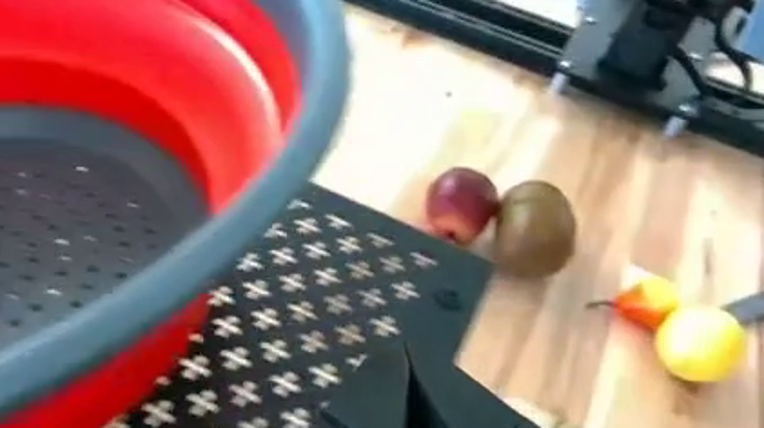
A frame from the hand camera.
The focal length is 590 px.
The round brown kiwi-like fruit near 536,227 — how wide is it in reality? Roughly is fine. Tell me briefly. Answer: The round brown kiwi-like fruit near 536,227 is roughly 5 centimetres across.
